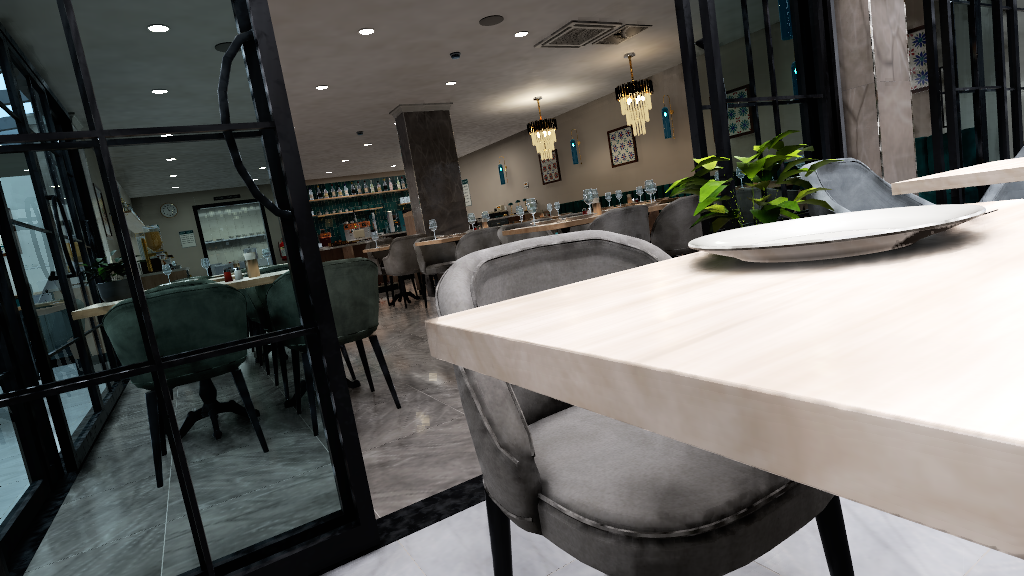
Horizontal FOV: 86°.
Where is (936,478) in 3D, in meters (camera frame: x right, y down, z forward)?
(0.130, 0.058, 0.167)

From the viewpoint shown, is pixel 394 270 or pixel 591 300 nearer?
pixel 591 300

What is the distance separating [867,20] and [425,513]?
2.766 meters

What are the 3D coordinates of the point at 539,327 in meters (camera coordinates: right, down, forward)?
(0.020, 0.029, 0.400)

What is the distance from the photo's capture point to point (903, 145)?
2.624 meters

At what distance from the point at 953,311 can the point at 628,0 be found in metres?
4.868

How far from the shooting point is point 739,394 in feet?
0.734

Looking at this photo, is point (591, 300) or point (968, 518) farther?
point (591, 300)

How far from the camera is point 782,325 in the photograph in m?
0.299

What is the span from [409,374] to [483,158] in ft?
29.573

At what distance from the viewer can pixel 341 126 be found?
7359 mm

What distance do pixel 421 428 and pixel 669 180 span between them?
20.043 ft

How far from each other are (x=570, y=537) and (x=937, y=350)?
1.814 feet

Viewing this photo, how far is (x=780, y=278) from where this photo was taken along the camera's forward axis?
0.434 metres

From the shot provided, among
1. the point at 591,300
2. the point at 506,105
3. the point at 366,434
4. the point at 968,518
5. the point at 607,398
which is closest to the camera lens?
the point at 968,518

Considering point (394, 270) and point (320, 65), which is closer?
point (320, 65)

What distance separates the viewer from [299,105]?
5974mm

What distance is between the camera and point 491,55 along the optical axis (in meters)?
5.330

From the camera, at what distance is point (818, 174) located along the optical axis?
2.094 m

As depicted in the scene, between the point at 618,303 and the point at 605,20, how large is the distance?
5079mm

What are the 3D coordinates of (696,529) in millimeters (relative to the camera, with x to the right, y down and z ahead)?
(204, 267, 607)

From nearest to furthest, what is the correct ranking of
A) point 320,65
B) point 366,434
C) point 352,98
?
point 366,434
point 320,65
point 352,98

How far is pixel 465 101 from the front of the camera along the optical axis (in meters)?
7.104
